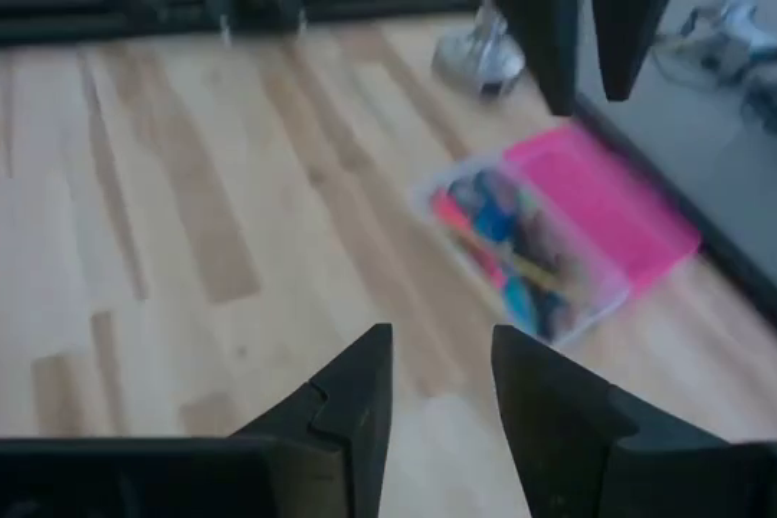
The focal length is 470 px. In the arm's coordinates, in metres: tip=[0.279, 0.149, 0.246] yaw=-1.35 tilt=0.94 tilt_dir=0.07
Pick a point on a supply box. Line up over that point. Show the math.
Supply box: at (557, 229)
Spot straight below the gripper: (341, 488)
Error right in the image ≈ 0.213 m
Error up in the image ≈ 0.257 m
Image right, in the arm's axes = (cos(yaw), sin(yaw)) = (cos(-1.35), sin(-1.35)) = (0.219, -0.976)
Image up, in the arm's axes = (-sin(yaw), cos(yaw)) = (0.976, 0.219)
Move = error right × image right + error up × image up = 0.213 × (0.219, -0.976) + 0.257 × (0.976, 0.219) = (0.297, -0.152) m
Target = tip + move = (0.279, 0.149) + (0.297, -0.152) = (0.576, -0.003) m
Length of the move = √(0.297² + (-0.152)²) = 0.334 m
Lined up before moving (within 0.02 m)? 0.334 ≥ 0.02, so no
